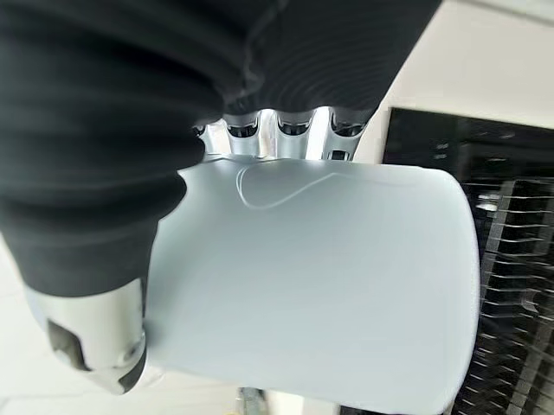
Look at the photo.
| the spot at pixel x=241, y=41 depth from viewpoint | 5.2 cm |
| camera-to-spot at pixel x=456, y=243 distance | 8.7 cm |
| foreground pick, the spot at pixel x=17, y=179 vs the spot at pixel x=381, y=264 | the spot at pixel x=17, y=179 |
| spatial distance the spot at pixel x=440, y=264 to the spot at pixel x=241, y=41 | 8.4 cm |
| viewer distance to the spot at pixel x=520, y=111 | 25.9 cm |
| measured depth of the spot at pixel x=440, y=264 | 8.6 cm |
| the spot at pixel x=338, y=291 to the spot at pixel x=456, y=243 dist | 4.1 cm |
| measured depth of the spot at pixel x=338, y=291 | 8.6 cm |
